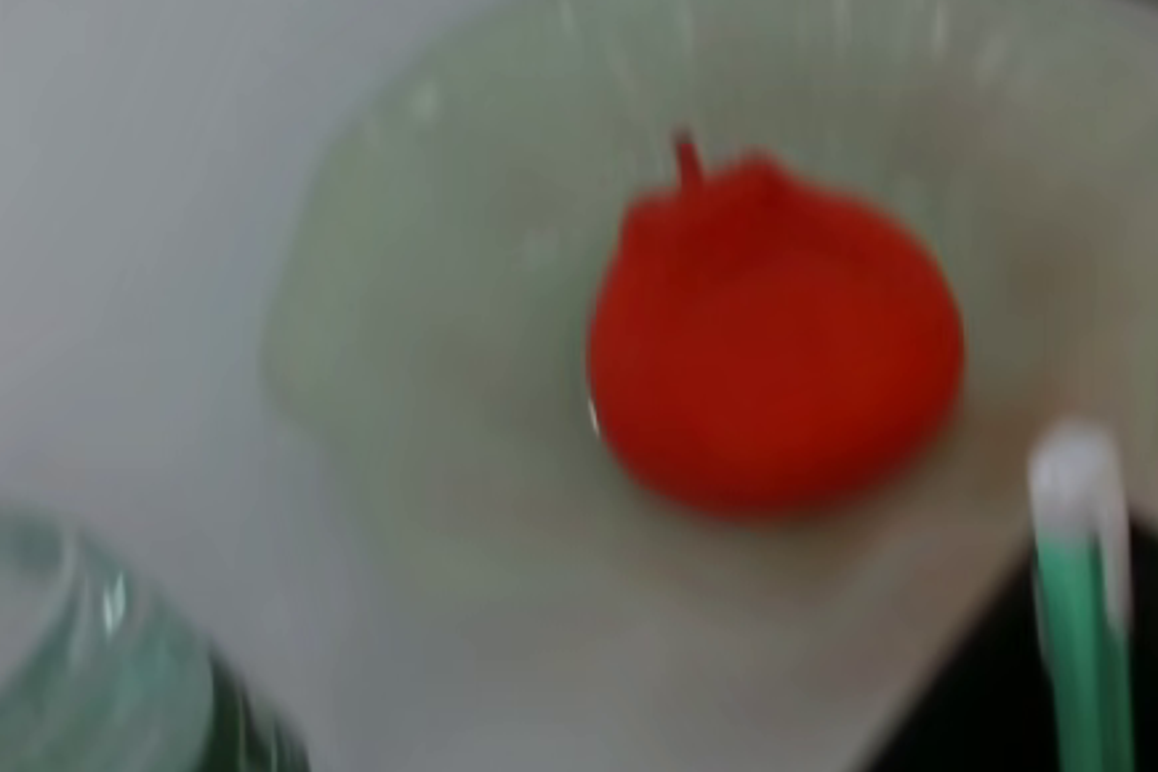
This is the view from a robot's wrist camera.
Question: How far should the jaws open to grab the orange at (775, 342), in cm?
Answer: Best guess: 7.9 centimeters.

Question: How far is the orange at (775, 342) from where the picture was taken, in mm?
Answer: Close to 339 millimeters.

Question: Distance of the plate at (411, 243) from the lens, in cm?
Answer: Depth: 41.6 centimeters.

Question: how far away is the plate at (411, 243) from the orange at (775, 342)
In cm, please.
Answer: approx 11.8 centimeters

